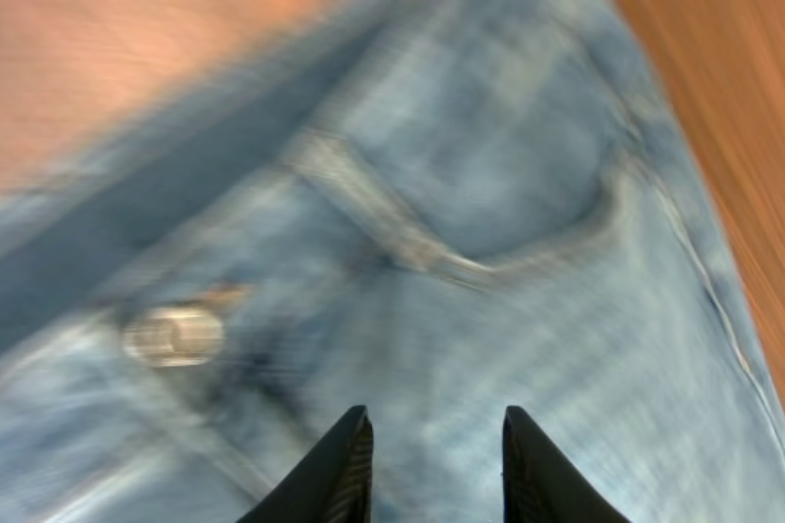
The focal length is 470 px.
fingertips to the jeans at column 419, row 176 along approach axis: 10 cm
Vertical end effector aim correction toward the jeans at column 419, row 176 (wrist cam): Up
